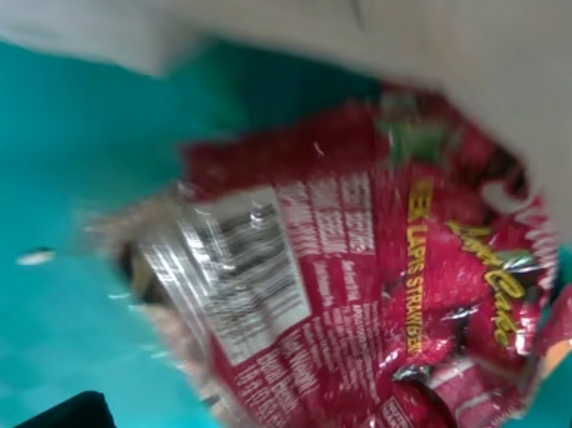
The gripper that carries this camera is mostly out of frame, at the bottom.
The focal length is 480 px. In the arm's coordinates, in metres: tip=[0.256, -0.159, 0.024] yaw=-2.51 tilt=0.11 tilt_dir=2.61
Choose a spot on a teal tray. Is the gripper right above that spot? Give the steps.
Teal tray: at (22, 138)
Spot straight below the gripper: (336, 376)
Offset right in the image ≈ -0.059 m
Offset up in the image ≈ 0.048 m
Image right, in the arm's axes = (cos(yaw), sin(yaw)) = (cos(-2.51), sin(-2.51)) = (-0.807, -0.590)
Image up, in the arm's axes = (-sin(yaw), cos(yaw)) = (0.590, -0.807)
Move = offset right · image right + offset up · image up = -0.059 · (-0.807, -0.590) + 0.048 · (0.590, -0.807) = (0.076, -0.004) m
New position = tip + move = (0.256, -0.159) + (0.076, -0.004) = (0.332, -0.163) m
Length of the move = √(0.076² + (-0.004)²) = 0.076 m
Lined up (within 0.02 m)? 0.076 ≥ 0.02, so no
